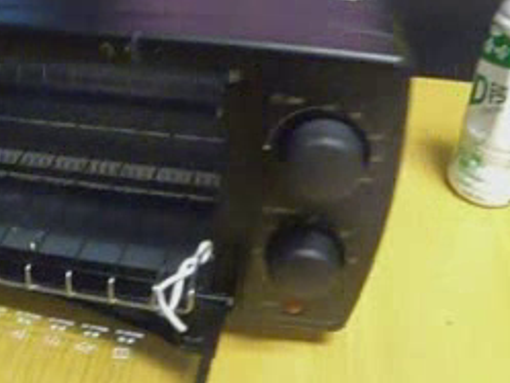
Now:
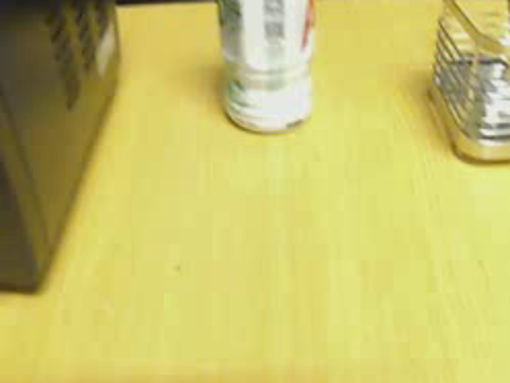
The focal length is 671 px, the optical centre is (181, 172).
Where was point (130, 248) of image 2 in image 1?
[404, 305]
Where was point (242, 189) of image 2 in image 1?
[486, 256]
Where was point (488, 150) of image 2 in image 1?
out of view
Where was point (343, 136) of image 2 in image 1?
out of view
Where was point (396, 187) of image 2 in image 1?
out of view
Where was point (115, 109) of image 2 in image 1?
hidden
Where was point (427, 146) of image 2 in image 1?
out of view
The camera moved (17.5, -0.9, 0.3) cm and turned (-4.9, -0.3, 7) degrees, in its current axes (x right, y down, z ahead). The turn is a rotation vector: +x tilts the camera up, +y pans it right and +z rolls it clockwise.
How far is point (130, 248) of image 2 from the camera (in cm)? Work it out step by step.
Match in image 1: (404, 305)
Lens distortion: too large to triangulate
Depth by eye: about 38.6 cm
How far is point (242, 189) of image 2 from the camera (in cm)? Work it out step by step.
Match in image 1: (486, 256)
Lens distortion: too large to triangulate
Depth by eye: about 42.0 cm
